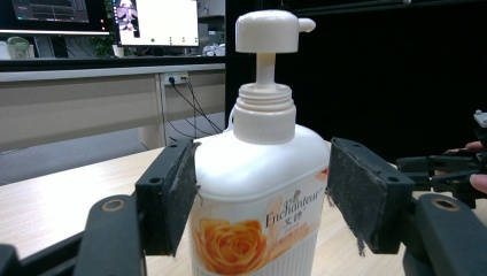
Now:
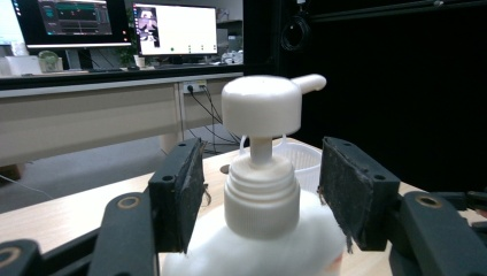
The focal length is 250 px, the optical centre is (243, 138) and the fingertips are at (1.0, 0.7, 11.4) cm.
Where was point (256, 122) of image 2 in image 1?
[266, 41]
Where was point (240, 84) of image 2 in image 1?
[252, 13]
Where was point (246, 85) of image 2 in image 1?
[257, 13]
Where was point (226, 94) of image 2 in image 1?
[240, 19]
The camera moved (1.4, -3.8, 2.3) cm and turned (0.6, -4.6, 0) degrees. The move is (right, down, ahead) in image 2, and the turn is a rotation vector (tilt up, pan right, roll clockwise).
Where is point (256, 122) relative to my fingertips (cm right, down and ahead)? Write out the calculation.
Match in image 1: (266, 41)
Lens distortion: small
With the camera's turn undone = (266, 41) rotated by (-0.6, 4.6, 0) degrees = (286, 43)
Parallax in y = 43 - 122 = -79 px
Pixels from centre = 43 - 138 = -95 px
Depth = (focal length × move down - pixels from centre × move ahead) / parallax = (250 × (-3.8) - (-95) × 2.3) / (-79) = (-950 - (-218.5)) / (-79) = -731.5 / (-79) = 9.3 cm
Right of the camera = (x - centre x) × depth / focal length = (256 - 243) × 9.3 / 250 = 0.5 cm
Down from the camera = (y - centre y) × depth / focal length = (122 - 138) × 9.3 / 250 = -0.6 cm
From the fingertips = (right, down, depth) - fingertips = (0.5, -0.6, 9.3) - (1.0, 0.7, 11.4) = (-0.5, -1.3, -2.1) cm
Is that point where the fingertips would close? no
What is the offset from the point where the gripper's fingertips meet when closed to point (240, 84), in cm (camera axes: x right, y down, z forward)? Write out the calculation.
Match in image 1: (252, 13)
Lens distortion: small
With the camera's turn undone = (252, 13) rotated by (-0.6, 4.6, 0) degrees = (272, 16)
Parallax in y = 16 - 84 = -68 px
Pixels from centre = 16 - 138 = -122 px
Depth = (focal length × move down - pixels from centre × move ahead) / parallax = (250 × (-3.8) - (-122) × 2.3) / (-68) = (-950 - (-280.6)) / (-68) = -669.4 / (-68) = 9.8 cm
Right of the camera = (x - centre x) × depth / focal length = (240 - 243) × 9.8 / 250 = -0.1 cm
Down from the camera = (y - centre y) × depth / focal length = (84 - 138) × 9.8 / 250 = -2.1 cm
From the fingertips = (right, down, depth) - fingertips = (-0.1, -2.1, 9.8) - (1.0, 0.7, 11.4) = (-1.1, -2.8, -1.6) cm
Is that point where the fingertips would close? no
